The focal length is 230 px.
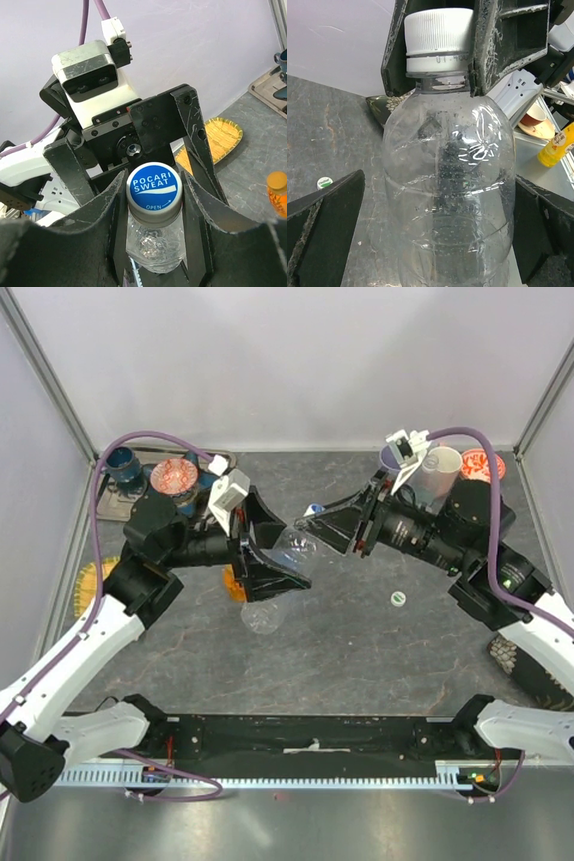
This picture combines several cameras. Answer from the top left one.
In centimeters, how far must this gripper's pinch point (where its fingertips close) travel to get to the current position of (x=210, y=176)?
6.7

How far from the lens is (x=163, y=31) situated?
693 millimetres

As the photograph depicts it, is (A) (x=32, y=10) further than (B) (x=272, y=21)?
No

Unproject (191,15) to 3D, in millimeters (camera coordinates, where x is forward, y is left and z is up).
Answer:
(693, -145, 385)

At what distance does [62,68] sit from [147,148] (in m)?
0.10

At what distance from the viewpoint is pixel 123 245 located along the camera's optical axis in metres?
0.11

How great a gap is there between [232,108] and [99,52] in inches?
27.99

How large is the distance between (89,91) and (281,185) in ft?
1.29

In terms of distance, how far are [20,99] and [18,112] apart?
0.134 feet

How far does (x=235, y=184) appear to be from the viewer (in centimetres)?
60.7

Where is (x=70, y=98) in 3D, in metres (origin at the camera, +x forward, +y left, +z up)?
(0.204, 0.062, 0.038)

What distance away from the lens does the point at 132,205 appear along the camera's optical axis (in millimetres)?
117

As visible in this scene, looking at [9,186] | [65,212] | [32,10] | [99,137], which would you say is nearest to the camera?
[99,137]

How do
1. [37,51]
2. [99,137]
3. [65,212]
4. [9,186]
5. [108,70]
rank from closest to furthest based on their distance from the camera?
[108,70] < [99,137] < [9,186] < [65,212] < [37,51]

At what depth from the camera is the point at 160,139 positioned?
0.22 meters

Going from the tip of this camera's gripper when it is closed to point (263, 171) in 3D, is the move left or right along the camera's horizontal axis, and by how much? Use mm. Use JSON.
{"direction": "right", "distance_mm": 301}

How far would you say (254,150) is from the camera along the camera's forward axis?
633 mm

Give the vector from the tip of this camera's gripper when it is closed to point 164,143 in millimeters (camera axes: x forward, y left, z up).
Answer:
(75, -11, 21)

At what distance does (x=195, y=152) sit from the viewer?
202 millimetres

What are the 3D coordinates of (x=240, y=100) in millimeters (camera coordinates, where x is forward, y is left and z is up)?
(792, -339, 149)

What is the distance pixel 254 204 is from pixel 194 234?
0.53 m

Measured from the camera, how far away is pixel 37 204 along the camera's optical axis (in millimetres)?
503

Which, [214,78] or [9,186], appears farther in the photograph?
[214,78]

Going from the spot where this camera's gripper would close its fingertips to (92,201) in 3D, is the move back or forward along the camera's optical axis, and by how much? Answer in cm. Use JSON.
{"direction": "back", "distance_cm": 5.1}

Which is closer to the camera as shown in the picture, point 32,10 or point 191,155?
point 191,155

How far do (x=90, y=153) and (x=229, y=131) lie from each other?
0.57m

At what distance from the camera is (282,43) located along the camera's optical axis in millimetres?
816
